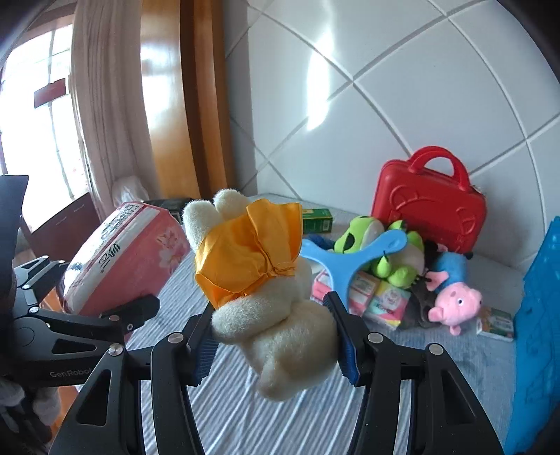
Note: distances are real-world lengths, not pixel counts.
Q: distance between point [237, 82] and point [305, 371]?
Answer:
857 mm
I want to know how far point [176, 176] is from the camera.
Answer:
854 mm
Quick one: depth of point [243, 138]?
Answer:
766 mm
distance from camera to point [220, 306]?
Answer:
97 mm
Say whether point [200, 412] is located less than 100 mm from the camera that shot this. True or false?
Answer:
false
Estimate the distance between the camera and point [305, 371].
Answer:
79 mm
